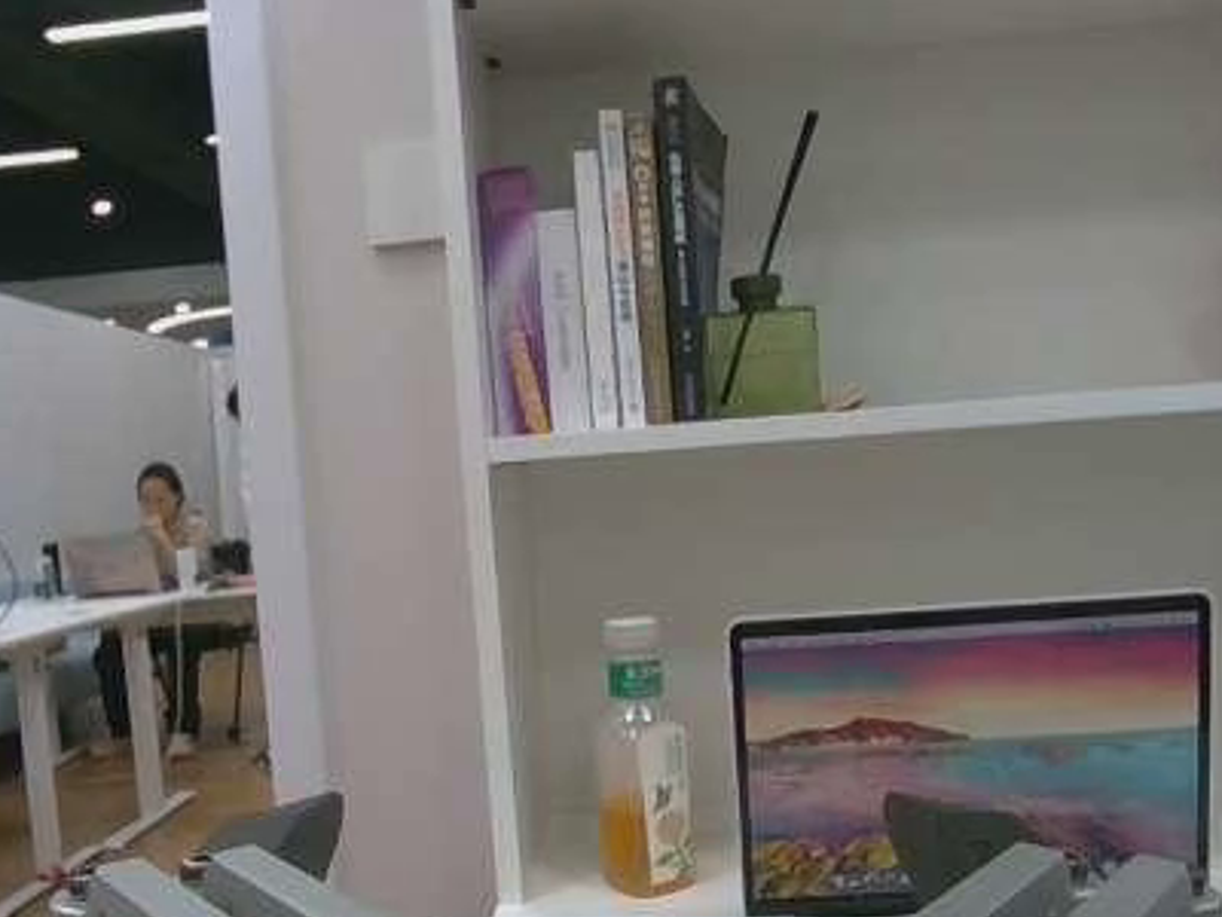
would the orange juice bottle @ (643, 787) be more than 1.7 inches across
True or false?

True.

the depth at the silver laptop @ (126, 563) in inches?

189.5

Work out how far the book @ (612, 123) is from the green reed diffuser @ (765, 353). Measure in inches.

8.4

